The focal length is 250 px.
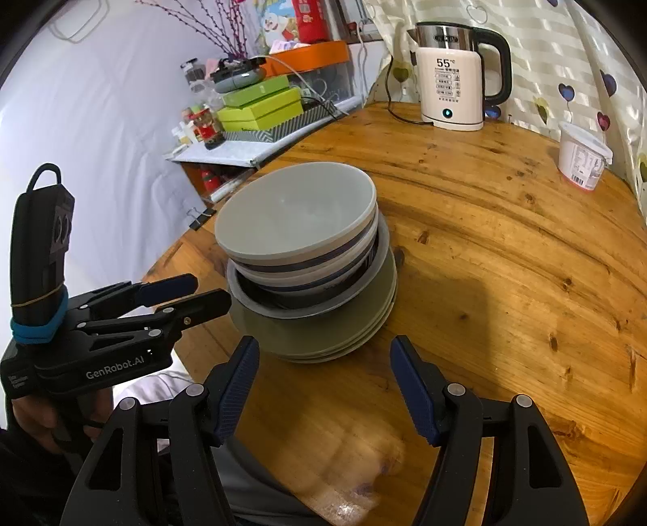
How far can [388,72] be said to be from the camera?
0.458m

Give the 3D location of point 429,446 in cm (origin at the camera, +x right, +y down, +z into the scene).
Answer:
(7.2, 11.7, 12.8)

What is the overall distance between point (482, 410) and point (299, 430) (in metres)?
0.140

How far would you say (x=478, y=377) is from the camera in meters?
0.147

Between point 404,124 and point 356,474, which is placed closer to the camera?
point 356,474

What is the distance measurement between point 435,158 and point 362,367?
32.5 cm

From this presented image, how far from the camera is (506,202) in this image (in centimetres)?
24.1

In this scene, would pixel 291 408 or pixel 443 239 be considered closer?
pixel 291 408

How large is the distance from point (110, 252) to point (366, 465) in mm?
1262

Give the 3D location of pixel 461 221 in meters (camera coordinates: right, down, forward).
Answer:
(0.154, -0.059, 0.241)

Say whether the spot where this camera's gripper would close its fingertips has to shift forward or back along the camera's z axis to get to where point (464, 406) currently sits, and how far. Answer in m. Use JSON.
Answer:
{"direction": "back", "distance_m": 0.066}

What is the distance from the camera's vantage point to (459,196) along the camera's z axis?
26.4 cm

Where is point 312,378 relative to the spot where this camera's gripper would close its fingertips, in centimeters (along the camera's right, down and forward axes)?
(-0.9, 4.5, 5.3)

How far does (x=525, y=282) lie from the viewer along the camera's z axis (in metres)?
0.177

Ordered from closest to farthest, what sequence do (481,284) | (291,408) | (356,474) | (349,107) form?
(356,474) → (291,408) → (481,284) → (349,107)

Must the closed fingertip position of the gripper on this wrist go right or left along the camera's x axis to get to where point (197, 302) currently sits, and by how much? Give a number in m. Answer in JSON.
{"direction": "left", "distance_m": 0.080}

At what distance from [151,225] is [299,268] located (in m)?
1.170

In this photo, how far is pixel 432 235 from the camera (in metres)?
0.239

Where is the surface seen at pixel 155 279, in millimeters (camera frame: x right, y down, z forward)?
(-255, 7, 318)

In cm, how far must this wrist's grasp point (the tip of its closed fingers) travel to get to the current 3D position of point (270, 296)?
5.7

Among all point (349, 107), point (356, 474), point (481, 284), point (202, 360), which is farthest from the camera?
point (349, 107)

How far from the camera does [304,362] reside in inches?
6.93

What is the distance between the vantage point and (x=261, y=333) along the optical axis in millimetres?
183

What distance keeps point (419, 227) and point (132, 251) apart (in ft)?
4.001

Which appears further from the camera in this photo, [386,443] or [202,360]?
[202,360]

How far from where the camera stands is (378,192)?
0.993 feet

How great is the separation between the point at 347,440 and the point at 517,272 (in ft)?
0.691
